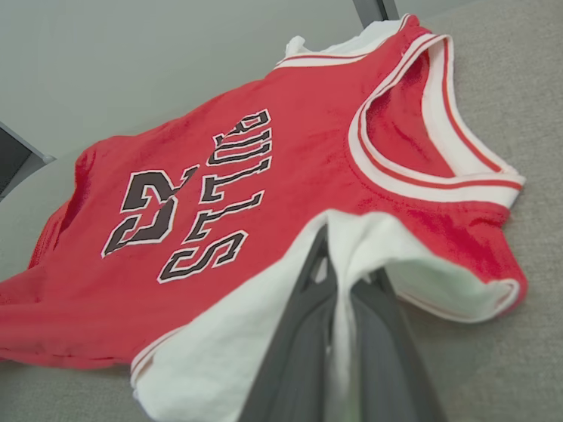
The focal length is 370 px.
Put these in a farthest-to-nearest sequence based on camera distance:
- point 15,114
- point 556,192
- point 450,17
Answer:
1. point 15,114
2. point 450,17
3. point 556,192

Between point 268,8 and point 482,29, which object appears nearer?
point 482,29

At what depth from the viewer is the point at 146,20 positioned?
0.755 meters

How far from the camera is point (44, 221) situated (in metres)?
0.446

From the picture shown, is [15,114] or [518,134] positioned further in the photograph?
[15,114]

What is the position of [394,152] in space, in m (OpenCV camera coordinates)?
(0.068, -0.036, 0.217)

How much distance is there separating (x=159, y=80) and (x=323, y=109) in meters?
0.675

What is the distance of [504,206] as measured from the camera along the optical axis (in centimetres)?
15.5

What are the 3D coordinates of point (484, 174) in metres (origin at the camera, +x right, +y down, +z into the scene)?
(0.100, -0.018, 0.170)

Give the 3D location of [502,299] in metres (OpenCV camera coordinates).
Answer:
(0.087, 0.035, 0.134)

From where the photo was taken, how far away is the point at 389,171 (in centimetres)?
20.2

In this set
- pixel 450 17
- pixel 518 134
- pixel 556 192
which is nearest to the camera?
pixel 556 192

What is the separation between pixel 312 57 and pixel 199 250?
8.21 inches

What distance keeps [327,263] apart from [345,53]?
293 mm

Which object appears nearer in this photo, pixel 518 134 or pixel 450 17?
pixel 518 134

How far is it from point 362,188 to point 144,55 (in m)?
0.756

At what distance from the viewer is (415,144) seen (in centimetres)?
21.3

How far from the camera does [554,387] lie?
0.382ft

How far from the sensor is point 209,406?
4.91 inches

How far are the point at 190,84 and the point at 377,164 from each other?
0.728 m

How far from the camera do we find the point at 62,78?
0.935 metres

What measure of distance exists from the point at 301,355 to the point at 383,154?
174 mm

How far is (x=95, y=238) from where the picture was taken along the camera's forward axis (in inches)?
13.17
